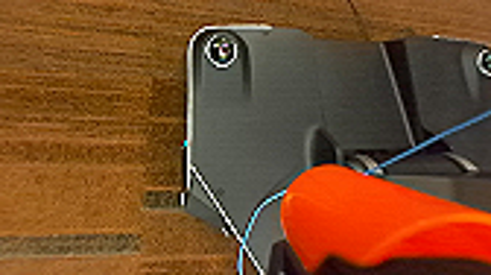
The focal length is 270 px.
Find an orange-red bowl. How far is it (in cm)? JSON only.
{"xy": [381, 220], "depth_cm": 10.5}
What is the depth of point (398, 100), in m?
0.529
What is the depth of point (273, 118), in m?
0.442
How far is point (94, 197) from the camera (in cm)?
61.7
